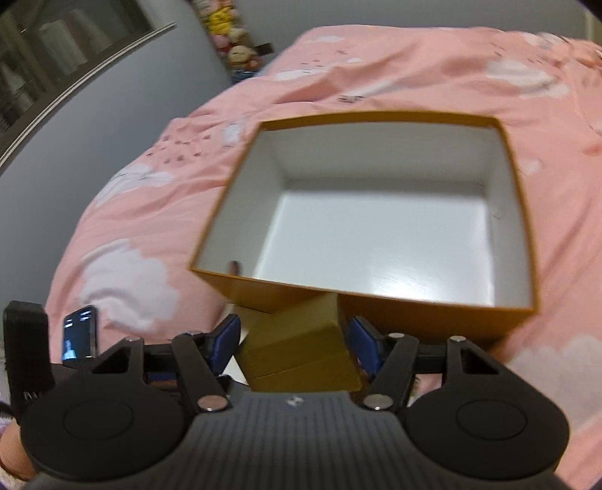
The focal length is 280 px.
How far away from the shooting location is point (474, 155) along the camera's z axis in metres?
0.27

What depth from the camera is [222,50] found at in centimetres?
156.8

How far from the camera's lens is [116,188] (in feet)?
1.46

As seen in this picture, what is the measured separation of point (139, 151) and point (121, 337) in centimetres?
139.3

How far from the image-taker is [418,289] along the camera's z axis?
28.0cm

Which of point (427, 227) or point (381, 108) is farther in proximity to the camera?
point (381, 108)

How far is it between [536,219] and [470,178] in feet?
0.40

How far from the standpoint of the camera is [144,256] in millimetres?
297

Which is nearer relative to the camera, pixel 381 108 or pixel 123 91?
pixel 381 108

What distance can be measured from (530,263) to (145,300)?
14.12 inches

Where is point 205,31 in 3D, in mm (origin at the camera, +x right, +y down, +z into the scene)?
(-645, -1586, 1460)

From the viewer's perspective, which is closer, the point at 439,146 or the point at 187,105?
the point at 439,146

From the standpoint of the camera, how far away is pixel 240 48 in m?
1.55

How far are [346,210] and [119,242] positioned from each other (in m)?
0.29

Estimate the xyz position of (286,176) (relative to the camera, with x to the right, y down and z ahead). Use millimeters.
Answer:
(-15, -116, 407)

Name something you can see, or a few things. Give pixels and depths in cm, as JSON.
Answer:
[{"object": "small brown cardboard box", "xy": [301, 354], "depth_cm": 12.0}, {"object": "lit phone", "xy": [81, 332], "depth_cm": 24.0}, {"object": "orange box", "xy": [432, 316], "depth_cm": 18.3}]

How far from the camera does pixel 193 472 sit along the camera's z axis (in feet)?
0.12

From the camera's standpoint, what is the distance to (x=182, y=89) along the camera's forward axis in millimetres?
1446
